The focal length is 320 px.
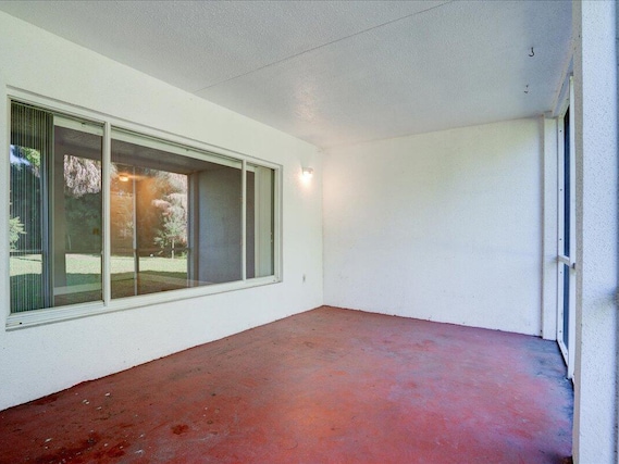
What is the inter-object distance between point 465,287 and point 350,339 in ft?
6.14

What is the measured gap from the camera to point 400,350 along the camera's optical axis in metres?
3.49

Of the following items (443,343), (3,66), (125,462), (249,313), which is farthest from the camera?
(249,313)

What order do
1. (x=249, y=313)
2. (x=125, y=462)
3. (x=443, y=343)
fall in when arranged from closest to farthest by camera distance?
(x=125, y=462) → (x=443, y=343) → (x=249, y=313)

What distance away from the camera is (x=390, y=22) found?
230 centimetres

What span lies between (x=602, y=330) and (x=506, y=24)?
215 cm

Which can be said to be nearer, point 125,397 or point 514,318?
point 125,397

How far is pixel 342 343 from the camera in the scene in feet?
12.2

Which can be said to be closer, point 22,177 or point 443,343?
point 22,177

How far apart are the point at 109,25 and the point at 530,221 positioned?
15.9 ft

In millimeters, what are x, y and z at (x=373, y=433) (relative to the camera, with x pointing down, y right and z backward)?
(1303, 419, -2036)

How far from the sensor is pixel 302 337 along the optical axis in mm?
3986

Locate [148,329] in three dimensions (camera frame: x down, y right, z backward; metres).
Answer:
(0.97, -1.59, -3.23)

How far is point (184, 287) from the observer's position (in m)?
3.75

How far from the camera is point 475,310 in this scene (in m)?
4.34

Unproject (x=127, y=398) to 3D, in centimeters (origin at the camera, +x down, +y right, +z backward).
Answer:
(129, -140, -253)

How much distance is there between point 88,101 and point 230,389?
108 inches

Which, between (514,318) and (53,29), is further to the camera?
(514,318)

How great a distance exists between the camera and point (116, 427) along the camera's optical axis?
2.17m

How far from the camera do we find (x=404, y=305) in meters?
4.93

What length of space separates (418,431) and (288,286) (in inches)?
125

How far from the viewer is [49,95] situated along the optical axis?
261 cm

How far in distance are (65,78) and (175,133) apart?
0.99m
